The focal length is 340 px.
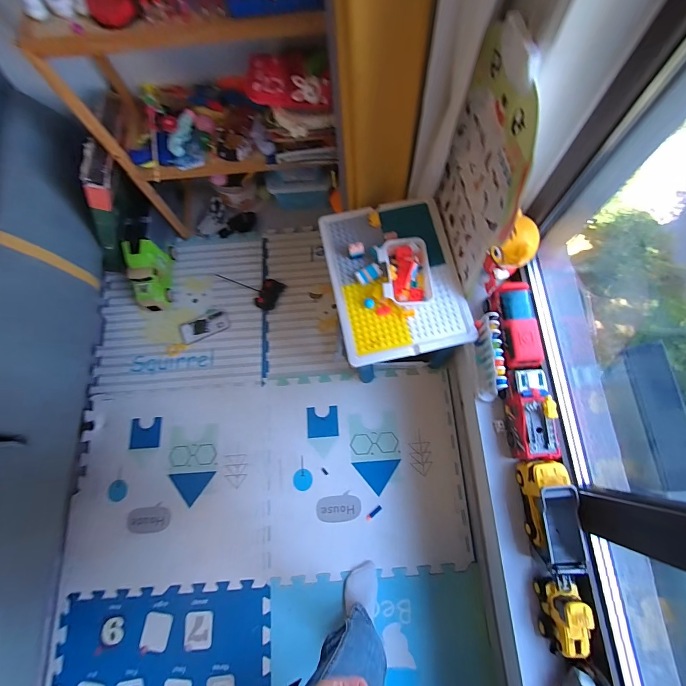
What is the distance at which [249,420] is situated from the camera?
1097mm

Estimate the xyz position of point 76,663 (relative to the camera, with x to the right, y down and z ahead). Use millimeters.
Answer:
(-705, 857, 930)

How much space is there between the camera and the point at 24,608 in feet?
2.895

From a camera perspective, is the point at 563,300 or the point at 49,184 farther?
the point at 49,184

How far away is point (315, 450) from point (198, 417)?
389 mm

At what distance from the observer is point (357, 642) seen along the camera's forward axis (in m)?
0.556

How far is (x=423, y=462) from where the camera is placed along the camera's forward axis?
101.8 centimetres

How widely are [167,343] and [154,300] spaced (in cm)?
14.8

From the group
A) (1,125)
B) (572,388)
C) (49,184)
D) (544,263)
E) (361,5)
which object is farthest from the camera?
(49,184)

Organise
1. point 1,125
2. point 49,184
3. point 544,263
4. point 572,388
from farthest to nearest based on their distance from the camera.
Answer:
1. point 49,184
2. point 1,125
3. point 544,263
4. point 572,388

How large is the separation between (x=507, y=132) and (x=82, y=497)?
141.1cm

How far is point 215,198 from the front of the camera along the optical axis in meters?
1.305

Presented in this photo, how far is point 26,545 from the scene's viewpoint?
0.884m

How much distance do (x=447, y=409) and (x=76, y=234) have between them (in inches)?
51.84

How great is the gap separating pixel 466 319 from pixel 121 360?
1.113 metres

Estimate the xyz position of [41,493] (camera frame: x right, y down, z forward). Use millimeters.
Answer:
(-766, 388, 911)

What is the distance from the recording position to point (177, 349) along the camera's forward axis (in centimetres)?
120.0

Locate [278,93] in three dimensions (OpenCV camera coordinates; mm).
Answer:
(-150, -596, 851)

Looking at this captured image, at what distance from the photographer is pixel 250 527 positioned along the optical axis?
39.72 inches

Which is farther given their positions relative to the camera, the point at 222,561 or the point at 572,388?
the point at 222,561

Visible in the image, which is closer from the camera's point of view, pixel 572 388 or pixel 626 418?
pixel 572 388

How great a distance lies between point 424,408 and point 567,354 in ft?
1.496

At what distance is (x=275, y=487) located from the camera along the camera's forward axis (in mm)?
1040
